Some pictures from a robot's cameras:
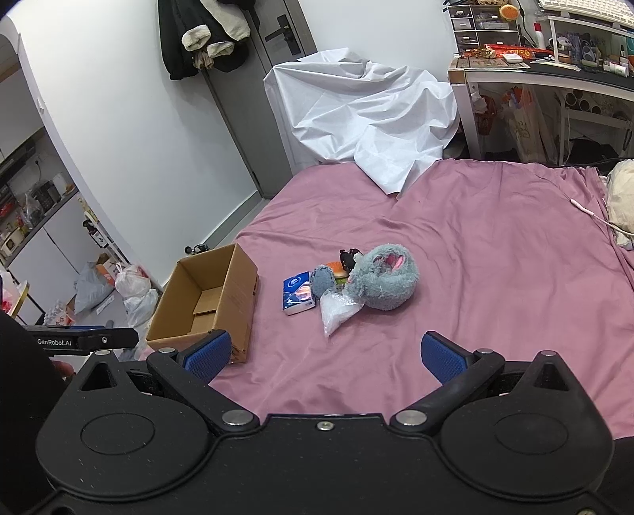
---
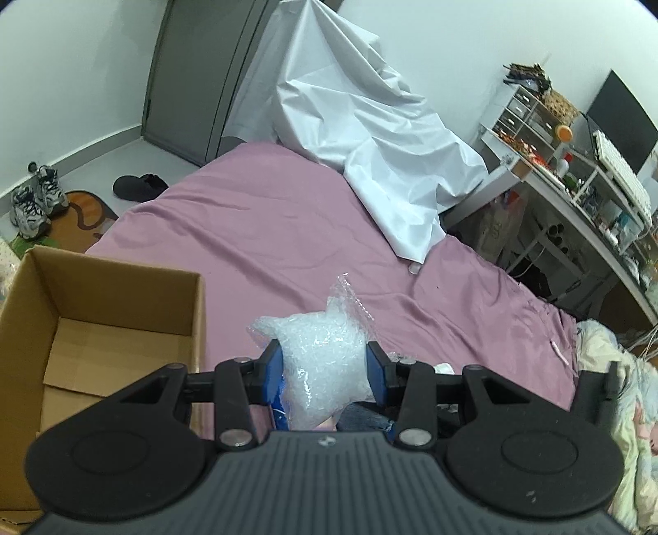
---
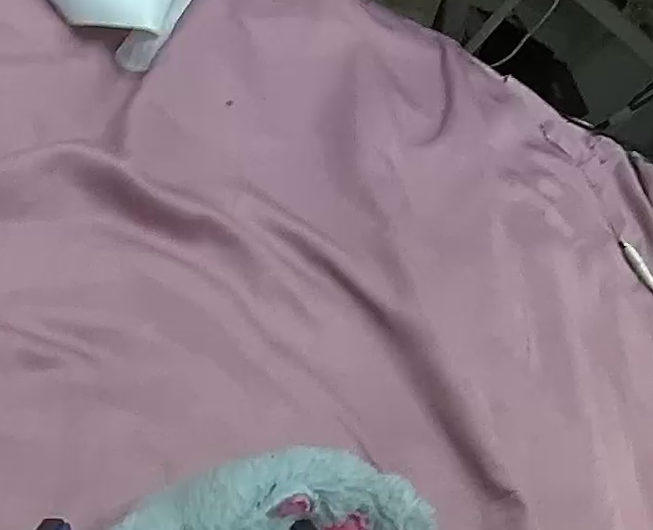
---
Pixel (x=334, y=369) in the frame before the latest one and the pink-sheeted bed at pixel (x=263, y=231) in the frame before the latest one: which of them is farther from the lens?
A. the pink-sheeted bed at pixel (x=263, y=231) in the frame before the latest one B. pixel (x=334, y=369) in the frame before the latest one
A. the pink-sheeted bed at pixel (x=263, y=231) in the frame before the latest one

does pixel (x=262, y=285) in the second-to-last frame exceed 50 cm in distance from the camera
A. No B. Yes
A. No

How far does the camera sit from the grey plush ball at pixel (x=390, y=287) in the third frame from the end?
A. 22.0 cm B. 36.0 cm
B. 36.0 cm

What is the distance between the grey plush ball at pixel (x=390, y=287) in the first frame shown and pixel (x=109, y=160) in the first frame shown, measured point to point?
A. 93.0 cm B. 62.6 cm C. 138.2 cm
C. 138.2 cm

